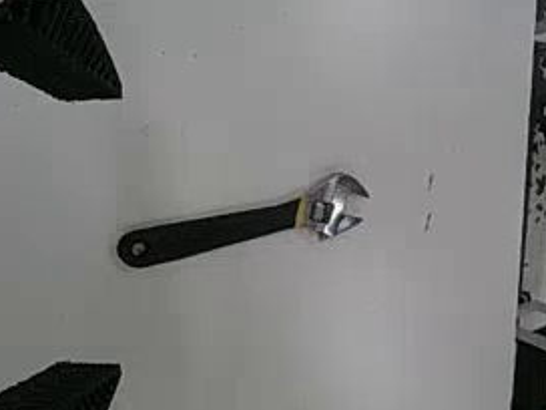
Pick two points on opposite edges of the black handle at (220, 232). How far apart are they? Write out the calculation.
Physical size ≈ 12.7 cm
Opposite edges: (118, 253), (295, 217)
Size in the image = sqrt((295 - 118)^2 + (253 - 217)^2) = 181 px
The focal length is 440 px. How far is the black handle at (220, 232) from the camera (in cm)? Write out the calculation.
Depth = focal length * physical size / size in the image = 440 * 12.7 / 181 = 30.9 cm
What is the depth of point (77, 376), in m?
0.151
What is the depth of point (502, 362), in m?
0.503
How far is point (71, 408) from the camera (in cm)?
13.7
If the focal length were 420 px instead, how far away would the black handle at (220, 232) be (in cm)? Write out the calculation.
Depth = focal length * physical size / size in the image = 420 * 12.7 / 181 = 29.5 cm
